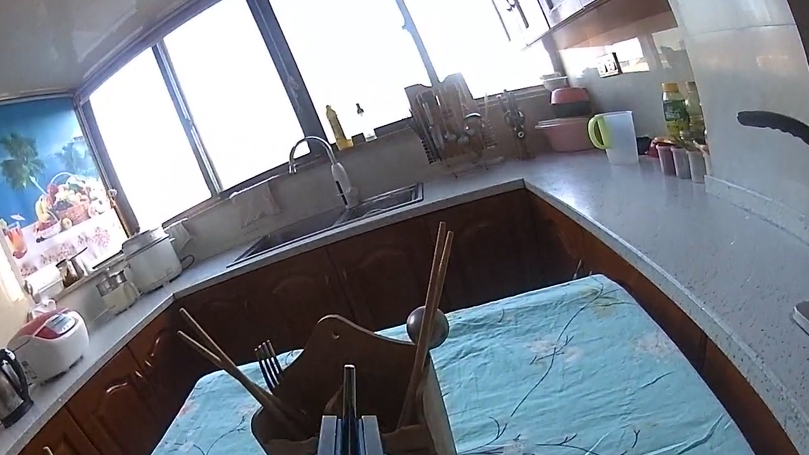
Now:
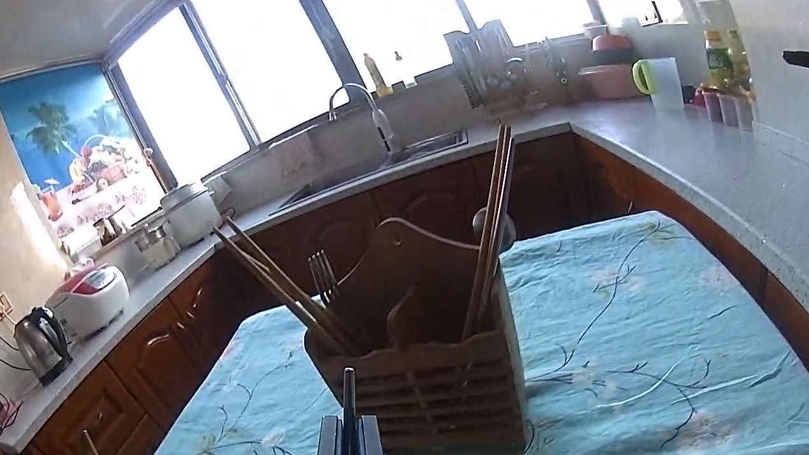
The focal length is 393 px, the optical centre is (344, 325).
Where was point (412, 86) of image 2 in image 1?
[372, 139]
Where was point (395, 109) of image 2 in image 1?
[355, 161]
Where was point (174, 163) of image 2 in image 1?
[136, 206]
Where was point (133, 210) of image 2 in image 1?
[95, 252]
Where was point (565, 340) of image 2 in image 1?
[499, 413]
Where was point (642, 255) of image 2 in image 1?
[582, 324]
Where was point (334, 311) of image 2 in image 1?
[277, 395]
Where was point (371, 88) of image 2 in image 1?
[332, 140]
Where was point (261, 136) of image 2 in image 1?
[223, 184]
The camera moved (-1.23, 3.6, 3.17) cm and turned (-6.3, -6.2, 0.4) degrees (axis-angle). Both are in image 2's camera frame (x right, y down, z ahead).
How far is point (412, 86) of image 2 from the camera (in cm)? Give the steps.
In image 1: (372, 139)
Lens distortion: too large to triangulate
Depth ≈ 146.3 cm
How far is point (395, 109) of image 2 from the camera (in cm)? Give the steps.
In image 1: (355, 161)
Lens distortion: too large to triangulate
Depth ≈ 153.1 cm
